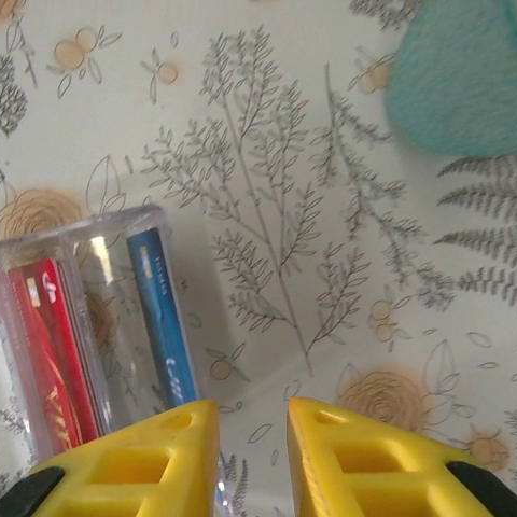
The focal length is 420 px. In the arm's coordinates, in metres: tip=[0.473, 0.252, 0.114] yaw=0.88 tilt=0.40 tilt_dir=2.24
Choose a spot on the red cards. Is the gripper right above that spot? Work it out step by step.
Red cards: at (47, 345)
Going straight down, the gripper lands at: (233, 327)
Gap right in the picture ≈ -0.070 m
Gap up in the picture ≈ 0.002 m
Picture right, in the arm's axes = (cos(yaw), sin(yaw)) = (cos(0.88), sin(0.88)) = (0.637, 0.771)
Picture up, in the arm's axes = (-sin(yaw), cos(yaw)) = (-0.771, 0.637)
Move = gap right × picture right + gap up × picture up = -0.070 × (0.637, 0.771) + 0.002 × (-0.771, 0.637) = (-0.046, -0.053) m
Target = tip + move = (0.473, 0.252) + (-0.046, -0.053) = (0.427, 0.199) m
Length of the move = √((-0.046)² + (-0.053)²) = 0.070 m
Lined up (within 0.02 m)? 0.070 ≥ 0.02, so no
